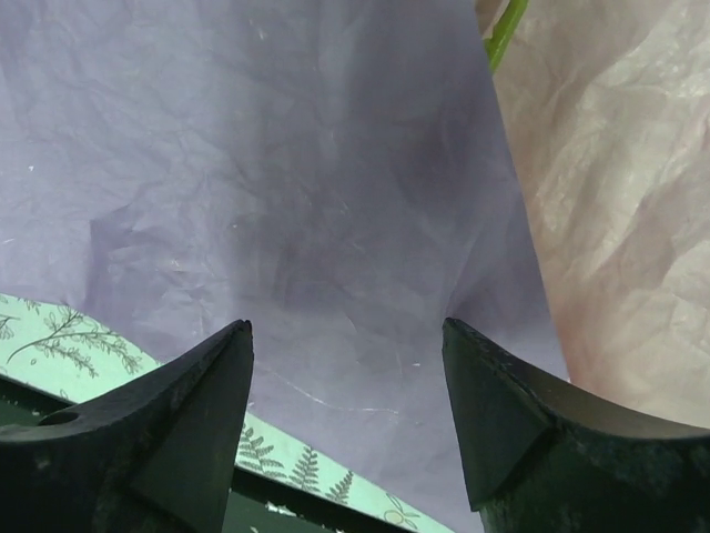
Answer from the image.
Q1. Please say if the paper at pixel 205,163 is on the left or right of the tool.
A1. Left, no doubt.

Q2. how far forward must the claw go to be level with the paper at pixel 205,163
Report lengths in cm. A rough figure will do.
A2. 6 cm or so.

